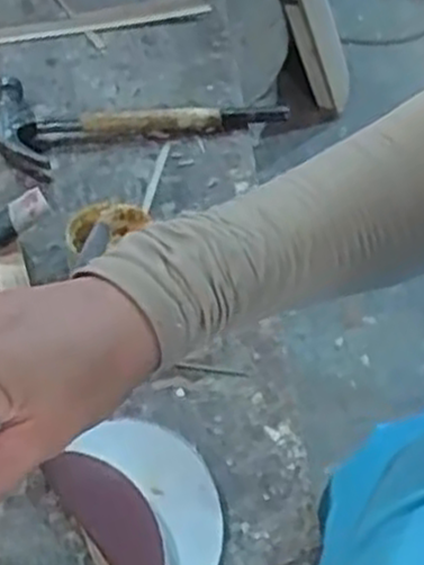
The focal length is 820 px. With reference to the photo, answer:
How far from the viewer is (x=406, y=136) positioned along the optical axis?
0.391 metres

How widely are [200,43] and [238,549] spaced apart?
44.5 centimetres

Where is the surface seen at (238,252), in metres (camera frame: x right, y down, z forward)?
(0.011, -0.012, 0.335)

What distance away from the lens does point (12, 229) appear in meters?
0.544

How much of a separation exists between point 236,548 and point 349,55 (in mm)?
1804

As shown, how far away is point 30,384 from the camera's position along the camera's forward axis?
0.282 m

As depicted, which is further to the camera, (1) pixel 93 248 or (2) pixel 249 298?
(1) pixel 93 248

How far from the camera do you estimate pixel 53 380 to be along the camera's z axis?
286 mm

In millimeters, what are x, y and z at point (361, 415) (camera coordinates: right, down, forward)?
(273, 243, 1567)

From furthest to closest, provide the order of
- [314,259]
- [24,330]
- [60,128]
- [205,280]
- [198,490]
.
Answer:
[60,128] > [198,490] > [314,259] > [205,280] > [24,330]

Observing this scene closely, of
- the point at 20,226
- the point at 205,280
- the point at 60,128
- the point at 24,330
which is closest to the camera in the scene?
the point at 24,330

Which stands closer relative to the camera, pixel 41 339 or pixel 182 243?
pixel 41 339

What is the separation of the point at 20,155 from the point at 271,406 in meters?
0.264

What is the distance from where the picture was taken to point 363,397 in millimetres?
1562

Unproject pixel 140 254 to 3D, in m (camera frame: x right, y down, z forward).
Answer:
(-0.029, -0.011, 0.327)

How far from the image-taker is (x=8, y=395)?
0.276m

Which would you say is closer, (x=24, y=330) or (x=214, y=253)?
(x=24, y=330)

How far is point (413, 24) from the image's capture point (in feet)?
7.327

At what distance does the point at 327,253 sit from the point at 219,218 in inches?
1.97

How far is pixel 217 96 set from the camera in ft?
2.241

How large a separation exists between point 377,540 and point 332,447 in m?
1.205

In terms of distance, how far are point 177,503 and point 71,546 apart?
64 mm

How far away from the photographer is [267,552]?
47.6cm
